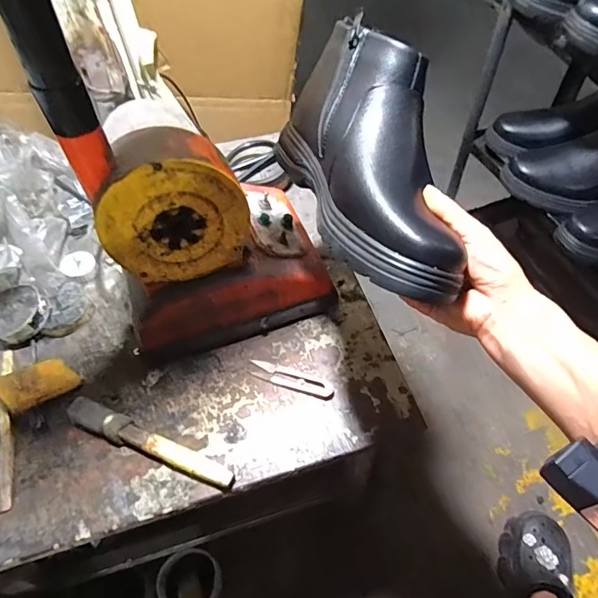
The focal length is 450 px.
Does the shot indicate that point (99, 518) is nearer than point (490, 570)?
Yes

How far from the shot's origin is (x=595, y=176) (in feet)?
2.22

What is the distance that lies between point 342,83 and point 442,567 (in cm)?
73.7

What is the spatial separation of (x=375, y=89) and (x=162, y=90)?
42.5 cm

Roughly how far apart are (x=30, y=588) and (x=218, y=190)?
558 mm

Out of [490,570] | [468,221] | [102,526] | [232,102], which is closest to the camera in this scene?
[468,221]

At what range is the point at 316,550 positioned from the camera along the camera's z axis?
726mm

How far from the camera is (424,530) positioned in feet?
2.46

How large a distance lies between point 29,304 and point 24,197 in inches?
6.03

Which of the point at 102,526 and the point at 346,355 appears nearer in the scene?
the point at 102,526

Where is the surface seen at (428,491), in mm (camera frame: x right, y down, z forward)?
(231, 346, 773)

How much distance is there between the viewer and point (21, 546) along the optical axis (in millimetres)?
408

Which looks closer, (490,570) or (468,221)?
(468,221)

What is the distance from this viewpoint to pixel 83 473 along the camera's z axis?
0.45 metres

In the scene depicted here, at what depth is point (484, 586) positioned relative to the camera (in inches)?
26.82

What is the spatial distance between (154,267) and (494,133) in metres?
0.62

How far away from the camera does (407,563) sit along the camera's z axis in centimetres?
72.8

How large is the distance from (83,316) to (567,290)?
1.02 metres

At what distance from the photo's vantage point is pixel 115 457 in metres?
0.46

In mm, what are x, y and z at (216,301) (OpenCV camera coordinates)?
(-87, 5, 497)

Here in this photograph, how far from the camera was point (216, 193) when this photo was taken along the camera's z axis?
1.366 feet

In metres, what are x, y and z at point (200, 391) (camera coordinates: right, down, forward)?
(-0.108, 0.104, 0.507)

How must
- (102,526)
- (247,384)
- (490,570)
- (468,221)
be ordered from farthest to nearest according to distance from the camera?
(490,570)
(247,384)
(102,526)
(468,221)
